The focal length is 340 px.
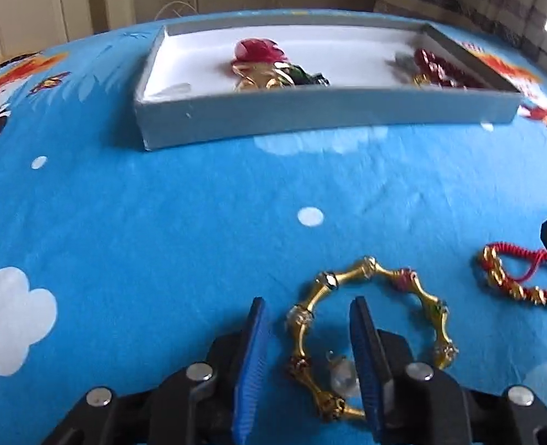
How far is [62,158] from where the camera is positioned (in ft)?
0.657

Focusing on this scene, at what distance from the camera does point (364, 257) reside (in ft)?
0.480

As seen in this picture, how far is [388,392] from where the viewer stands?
2.73 inches

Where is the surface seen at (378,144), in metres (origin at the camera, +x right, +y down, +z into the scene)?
(0.066, -0.050, 0.206)

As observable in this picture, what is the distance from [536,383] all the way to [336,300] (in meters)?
0.103

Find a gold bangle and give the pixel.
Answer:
(299, 339)

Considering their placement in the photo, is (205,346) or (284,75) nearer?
(205,346)

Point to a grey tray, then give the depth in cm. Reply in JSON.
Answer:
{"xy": [328, 116], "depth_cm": 20.5}

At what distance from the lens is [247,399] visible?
0.249 feet

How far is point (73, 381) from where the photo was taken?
11.2 cm

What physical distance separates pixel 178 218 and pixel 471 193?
0.168 meters

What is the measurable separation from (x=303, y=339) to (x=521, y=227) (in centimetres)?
14.8

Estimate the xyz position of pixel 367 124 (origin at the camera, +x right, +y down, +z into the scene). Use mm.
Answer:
(62, -66, 215)

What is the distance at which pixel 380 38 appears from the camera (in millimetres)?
327

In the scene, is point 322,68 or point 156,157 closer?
point 156,157

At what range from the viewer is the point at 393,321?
0.130 m

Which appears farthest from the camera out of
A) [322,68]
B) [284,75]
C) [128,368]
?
[322,68]

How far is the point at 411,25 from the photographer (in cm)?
31.9

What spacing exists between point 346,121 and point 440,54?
0.662 feet
